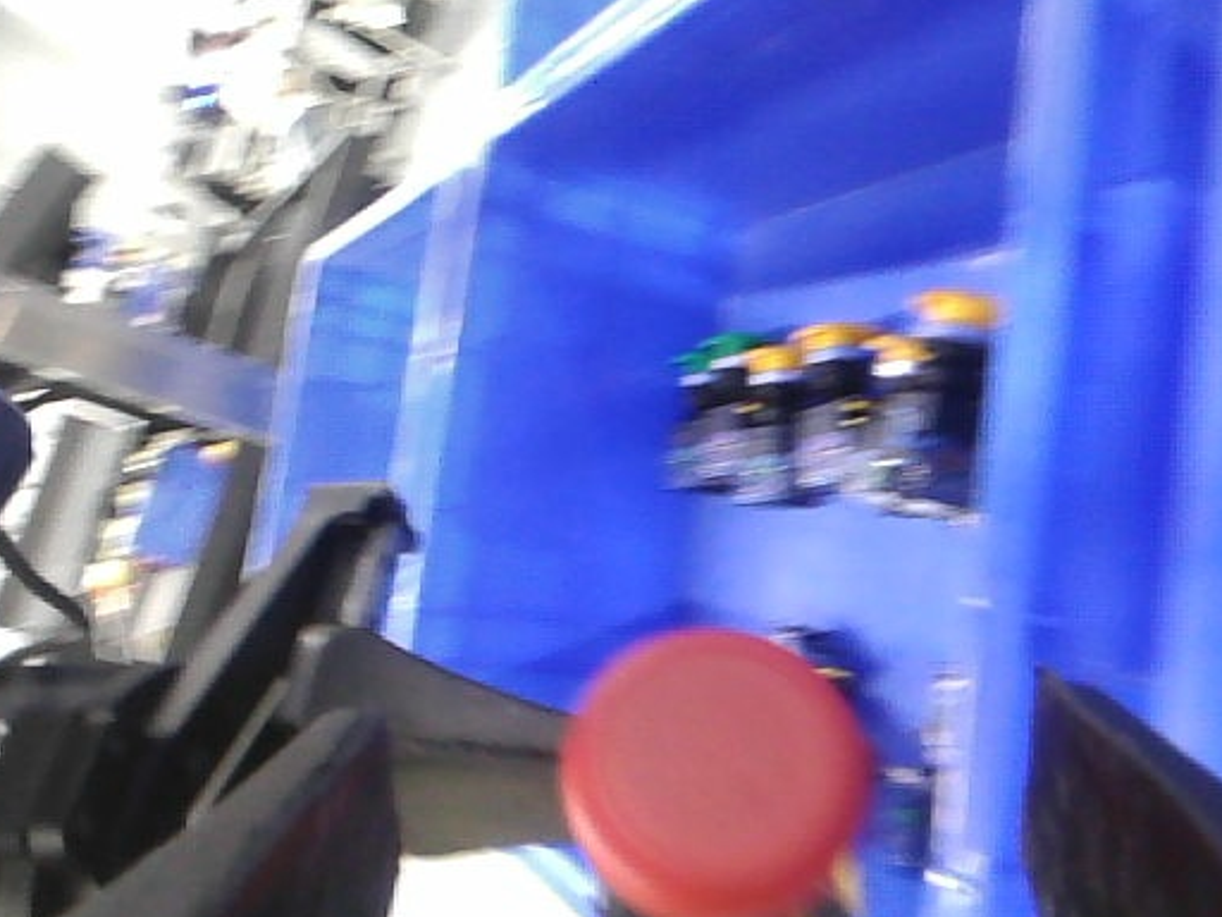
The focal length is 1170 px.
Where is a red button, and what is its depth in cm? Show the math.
Position in the image: (717, 762)
Edge pixels: (639, 913), (783, 649)
Size in pixels = √((783 − 639)² + (913 − 649)²) = 301 px
Physical size ≈ 3.8 cm
Depth = focal length × physical size ÷ size in pixels = 1170 × 3.8 ÷ 301 = 14.8 cm
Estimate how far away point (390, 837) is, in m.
0.113
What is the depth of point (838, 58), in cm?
43.8
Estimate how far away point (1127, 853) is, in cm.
9.2
